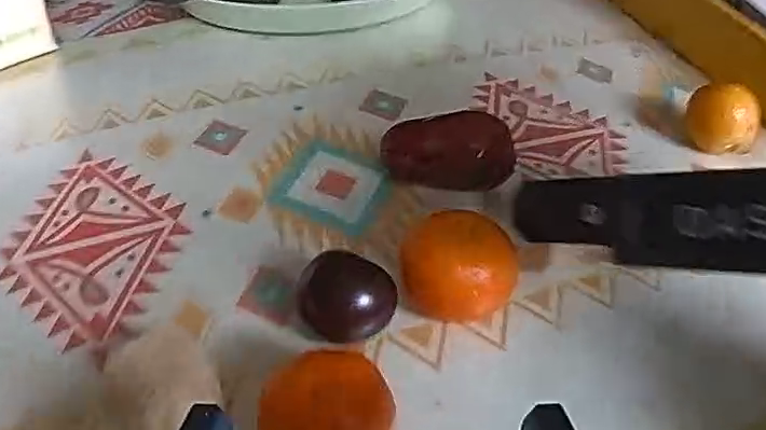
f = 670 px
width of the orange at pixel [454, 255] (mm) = 34
